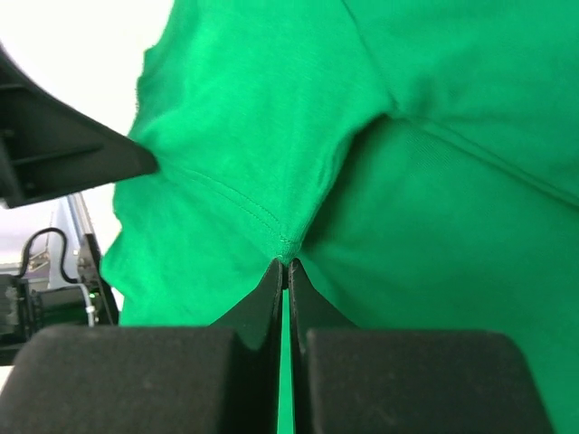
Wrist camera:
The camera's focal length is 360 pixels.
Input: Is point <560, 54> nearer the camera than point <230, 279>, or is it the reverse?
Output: point <560, 54>
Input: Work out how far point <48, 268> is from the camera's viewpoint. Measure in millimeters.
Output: approx. 600 mm
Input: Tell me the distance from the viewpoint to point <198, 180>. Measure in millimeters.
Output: approx. 226 mm
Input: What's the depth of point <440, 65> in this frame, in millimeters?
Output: approx. 119 mm
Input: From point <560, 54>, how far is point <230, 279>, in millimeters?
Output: approx. 182 mm
